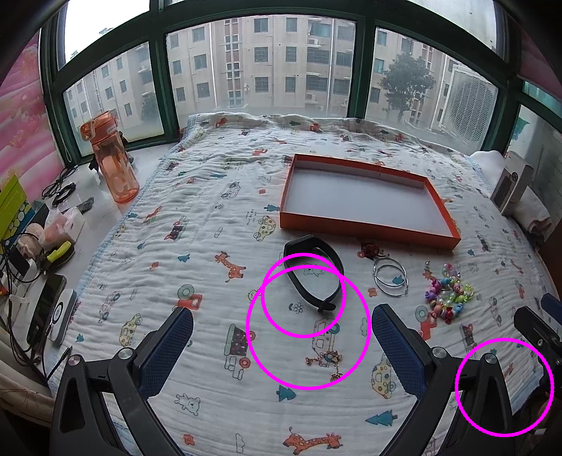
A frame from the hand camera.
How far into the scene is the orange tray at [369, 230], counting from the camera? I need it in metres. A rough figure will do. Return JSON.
{"answer_m": 0.29}
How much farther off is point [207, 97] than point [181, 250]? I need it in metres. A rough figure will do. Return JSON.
{"answer_m": 0.26}
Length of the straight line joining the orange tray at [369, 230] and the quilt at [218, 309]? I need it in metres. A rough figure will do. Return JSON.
{"answer_m": 0.22}
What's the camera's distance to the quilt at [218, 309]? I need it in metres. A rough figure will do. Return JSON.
{"answer_m": 0.23}
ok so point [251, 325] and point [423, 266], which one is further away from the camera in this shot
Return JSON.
{"answer": "point [423, 266]"}
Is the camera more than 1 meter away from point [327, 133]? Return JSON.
{"answer": false}
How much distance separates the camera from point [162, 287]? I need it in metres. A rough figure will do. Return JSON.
{"answer_m": 0.24}
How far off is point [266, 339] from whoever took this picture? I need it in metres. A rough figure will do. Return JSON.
{"answer_m": 0.21}
